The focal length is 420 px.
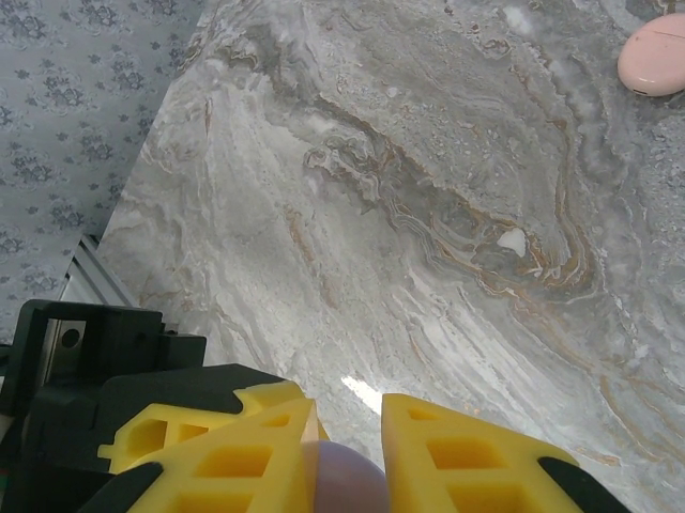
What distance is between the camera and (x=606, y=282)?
27.1 centimetres

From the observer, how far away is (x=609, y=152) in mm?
281

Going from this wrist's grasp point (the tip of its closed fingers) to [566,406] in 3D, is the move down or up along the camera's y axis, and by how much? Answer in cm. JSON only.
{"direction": "down", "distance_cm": 6.4}

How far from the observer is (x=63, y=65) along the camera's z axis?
535 millimetres

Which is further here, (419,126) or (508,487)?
(419,126)

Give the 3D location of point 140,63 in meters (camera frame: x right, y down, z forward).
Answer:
(-0.294, -0.278, 0.597)

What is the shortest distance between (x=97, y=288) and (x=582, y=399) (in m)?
0.623

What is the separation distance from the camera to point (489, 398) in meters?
0.300

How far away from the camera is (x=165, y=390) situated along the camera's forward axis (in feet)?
0.348

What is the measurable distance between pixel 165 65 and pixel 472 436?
0.699 meters

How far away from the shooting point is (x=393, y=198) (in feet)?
1.202

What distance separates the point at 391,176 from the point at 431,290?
0.354 feet

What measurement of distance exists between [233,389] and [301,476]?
0.048 metres

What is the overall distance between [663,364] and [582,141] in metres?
0.154

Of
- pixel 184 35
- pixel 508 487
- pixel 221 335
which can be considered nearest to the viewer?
pixel 508 487

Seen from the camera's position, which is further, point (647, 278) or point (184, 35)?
point (184, 35)

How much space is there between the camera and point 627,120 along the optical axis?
278 mm

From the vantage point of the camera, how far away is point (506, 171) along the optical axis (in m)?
0.317

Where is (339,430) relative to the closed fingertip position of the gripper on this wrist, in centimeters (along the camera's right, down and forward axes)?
(-0.5, 11.6, 26.8)

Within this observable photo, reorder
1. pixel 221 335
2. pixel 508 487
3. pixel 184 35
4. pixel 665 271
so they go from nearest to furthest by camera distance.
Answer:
pixel 508 487 < pixel 665 271 < pixel 221 335 < pixel 184 35

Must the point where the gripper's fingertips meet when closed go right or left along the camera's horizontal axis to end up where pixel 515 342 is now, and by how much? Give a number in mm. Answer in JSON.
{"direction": "right", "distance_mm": 120}

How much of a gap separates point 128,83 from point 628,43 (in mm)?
606

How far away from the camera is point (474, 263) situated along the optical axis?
1.050 feet

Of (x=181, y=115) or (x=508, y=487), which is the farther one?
(x=181, y=115)

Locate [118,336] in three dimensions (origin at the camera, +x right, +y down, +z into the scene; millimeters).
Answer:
(-77, 27, 140)

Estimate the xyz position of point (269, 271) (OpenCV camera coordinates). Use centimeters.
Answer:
(-7.8, 1.7, 43.2)

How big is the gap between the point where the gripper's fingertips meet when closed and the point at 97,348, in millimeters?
92
